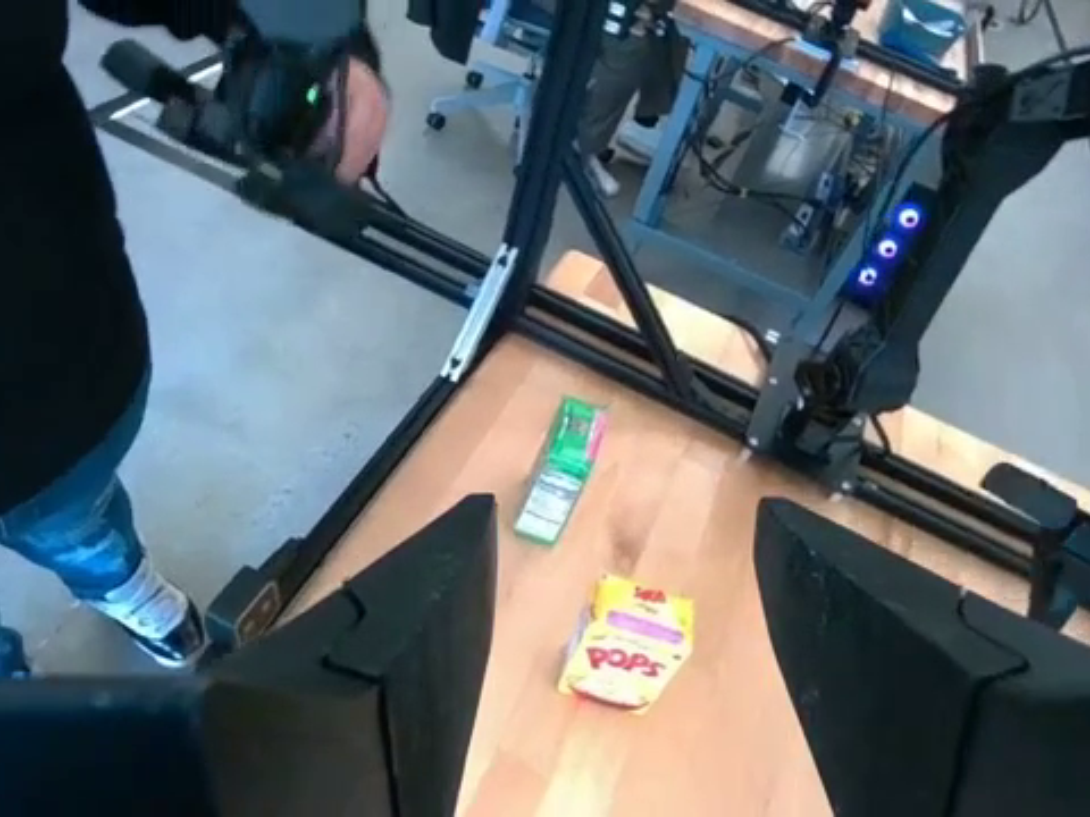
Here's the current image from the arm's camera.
The green box at x=575, y=434 stays where it is. Does the yellow box at x=630, y=647 need to move up or down in the image to get there?
up
Can you tell me if the yellow box at x=630, y=647 is too wide for a gripper that opens to 20 cm?
no
